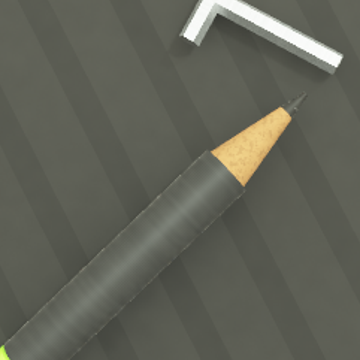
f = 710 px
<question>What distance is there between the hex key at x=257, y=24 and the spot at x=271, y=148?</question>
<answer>3.5 cm</answer>
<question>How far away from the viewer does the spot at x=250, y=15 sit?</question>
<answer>20.2 cm</answer>
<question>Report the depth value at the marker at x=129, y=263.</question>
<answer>18.8 cm</answer>
